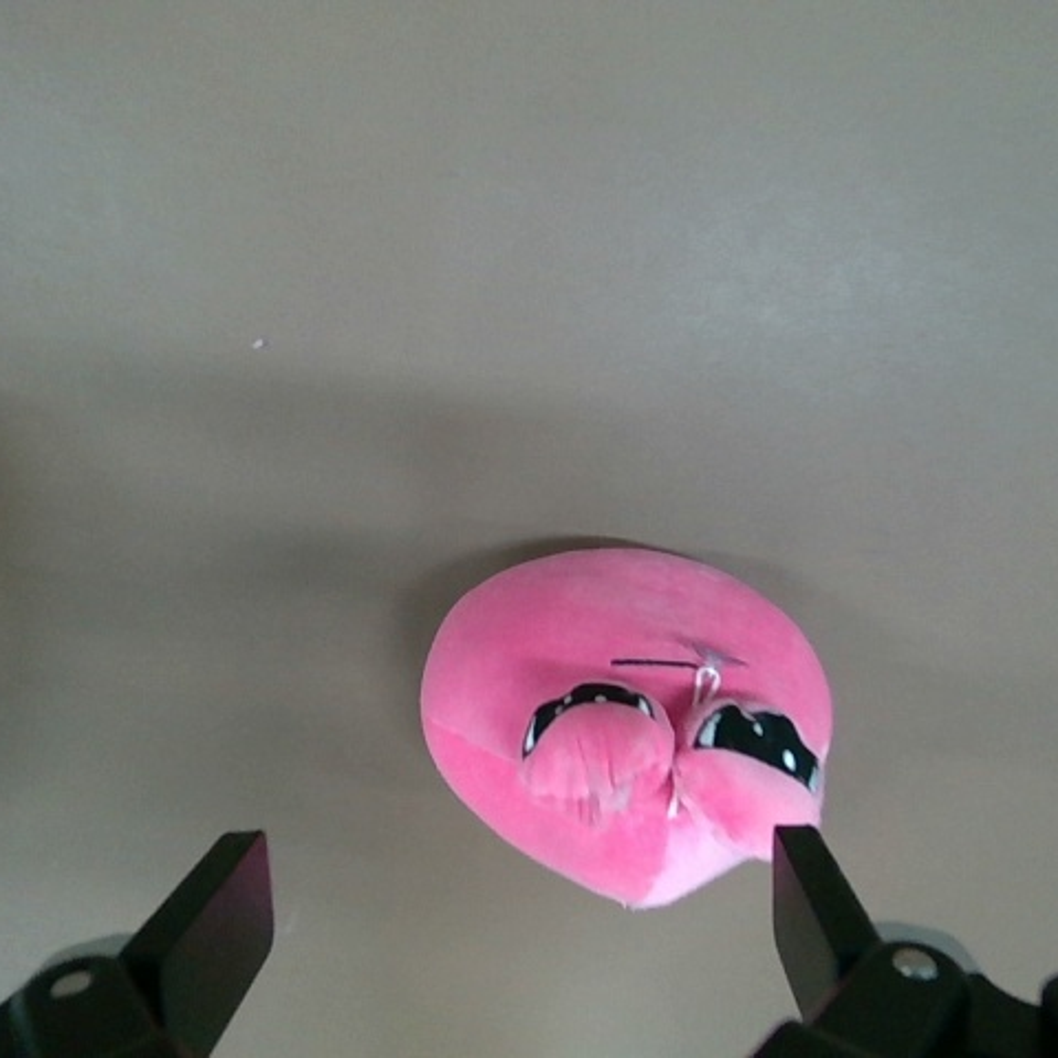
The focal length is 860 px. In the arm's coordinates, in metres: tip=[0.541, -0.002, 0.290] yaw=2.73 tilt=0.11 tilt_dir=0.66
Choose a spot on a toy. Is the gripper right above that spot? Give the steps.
Toy: pixel (629, 715)
Going straight down, the gripper lands at: (575, 554)
Gap right in the image ≈ 0.023 m
Gap up in the image ≈ -0.031 m
Image right, in the arm's axes = (cos(yaw), sin(yaw)) = (cos(2.73), sin(2.73)) = (-0.916, 0.400)
Image up, in the arm's axes = (-sin(yaw), cos(yaw)) = (-0.400, -0.916)
Move = gap right × image right + gap up × image up = 0.023 × (-0.916, 0.400) + (-0.031) × (-0.400, -0.916) = (-0.009, 0.038) m
Target = tip + move = (0.541, -0.002) + (-0.009, 0.038) = (0.532, 0.036) m
Length of the move = √((-0.009)² + 0.038²) = 0.039 m
Lined up (within 0.02 m)? 0.039 ≥ 0.02, so no
